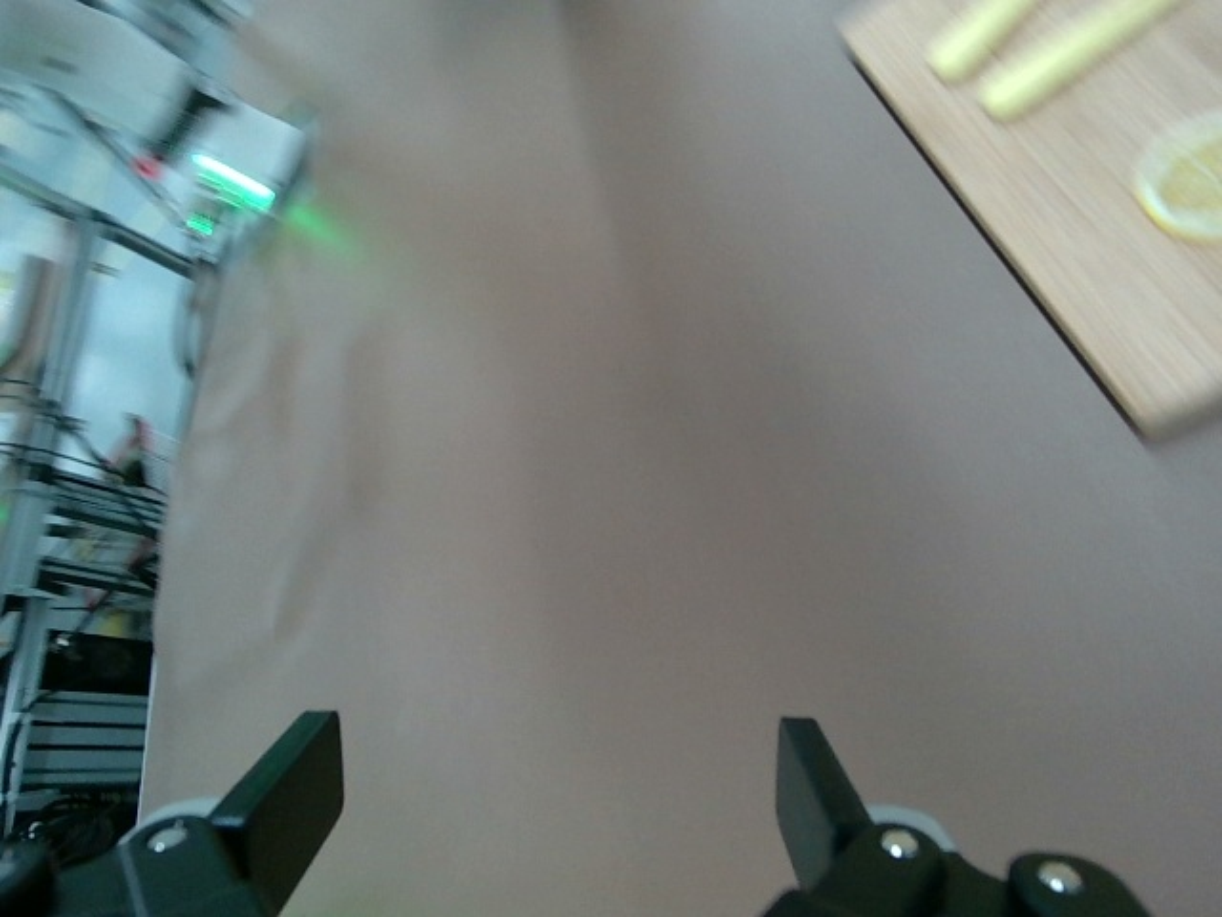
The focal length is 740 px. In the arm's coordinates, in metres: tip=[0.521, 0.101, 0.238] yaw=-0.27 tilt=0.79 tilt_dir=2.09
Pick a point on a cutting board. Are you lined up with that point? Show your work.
Cutting board: pixel (1070, 211)
Going straight down, the gripper lands at: (889, 751)
Offset right in the image ~ 0.132 m
Offset up in the image ~ 0.247 m
Image right, in the arm's axes = (cos(yaw), sin(yaw)) = (cos(-0.27), sin(-0.27)) = (0.964, -0.267)
Image up, in the arm's axes = (-sin(yaw), cos(yaw)) = (0.267, 0.964)
Move = offset right * image right + offset up * image up = 0.132 * (0.964, -0.267) + 0.247 * (0.267, 0.964) = (0.193, 0.203) m
Goal = tip + move = (0.521, 0.101) + (0.193, 0.203) = (0.714, 0.304) m
Length of the move = sqrt(0.193**2 + 0.203**2) = 0.280 m
Lined up (within 0.02 m)? 0.280 >= 0.02, so no
